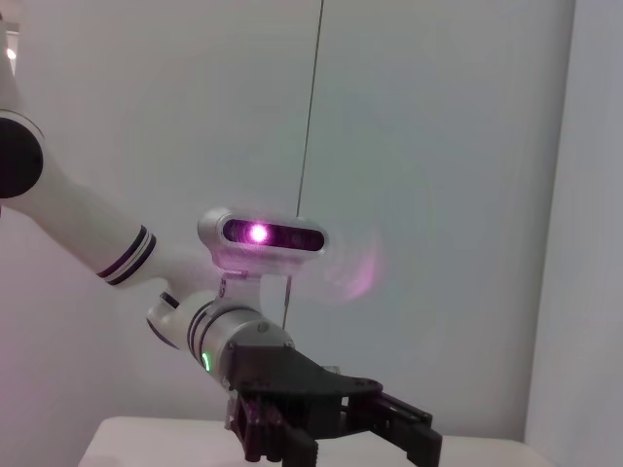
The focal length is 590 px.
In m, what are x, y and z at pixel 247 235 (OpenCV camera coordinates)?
(-0.054, 0.001, 0.450)

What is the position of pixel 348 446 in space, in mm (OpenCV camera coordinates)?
(37, 265, 743)

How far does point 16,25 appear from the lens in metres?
0.732

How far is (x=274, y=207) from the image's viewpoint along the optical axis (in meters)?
0.795

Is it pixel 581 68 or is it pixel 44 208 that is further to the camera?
pixel 581 68

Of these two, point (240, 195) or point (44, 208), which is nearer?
point (44, 208)

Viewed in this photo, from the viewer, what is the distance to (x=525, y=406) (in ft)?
2.884

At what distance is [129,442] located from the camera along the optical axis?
0.693 metres

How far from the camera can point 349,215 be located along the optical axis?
2.667 feet

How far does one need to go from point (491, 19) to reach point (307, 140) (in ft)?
0.996

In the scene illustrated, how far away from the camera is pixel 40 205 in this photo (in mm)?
416

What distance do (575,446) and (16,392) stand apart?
72.6 centimetres

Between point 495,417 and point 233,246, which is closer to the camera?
point 233,246

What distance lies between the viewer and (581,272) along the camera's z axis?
2.586ft

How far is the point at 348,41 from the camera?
31.07 inches

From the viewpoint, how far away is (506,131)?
83.8 centimetres

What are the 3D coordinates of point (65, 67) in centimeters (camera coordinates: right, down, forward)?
(-31.5, -20.9, 74.3)

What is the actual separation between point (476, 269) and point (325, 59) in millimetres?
363

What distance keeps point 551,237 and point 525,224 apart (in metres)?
0.040

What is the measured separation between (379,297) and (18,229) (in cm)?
48.2

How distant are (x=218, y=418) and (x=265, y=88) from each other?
451 millimetres
